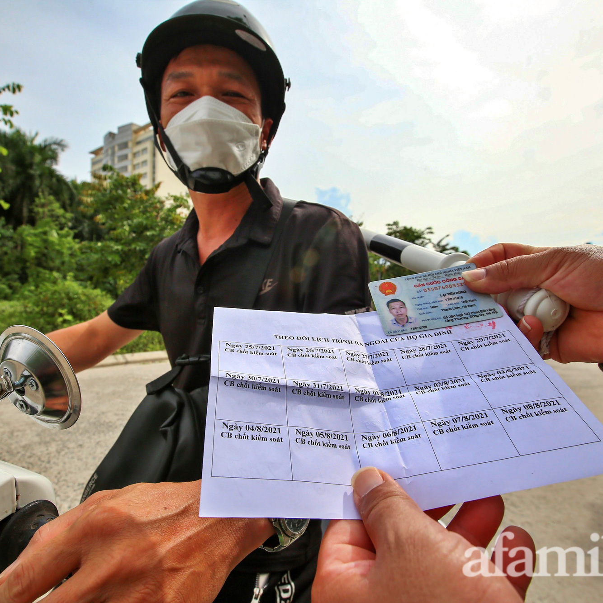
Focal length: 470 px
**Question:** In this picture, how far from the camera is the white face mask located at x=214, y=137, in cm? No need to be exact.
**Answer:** 74 centimeters

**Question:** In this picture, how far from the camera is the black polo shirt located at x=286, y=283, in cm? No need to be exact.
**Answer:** 64 centimeters

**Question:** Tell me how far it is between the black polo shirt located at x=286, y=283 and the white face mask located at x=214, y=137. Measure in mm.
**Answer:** 281 millimeters

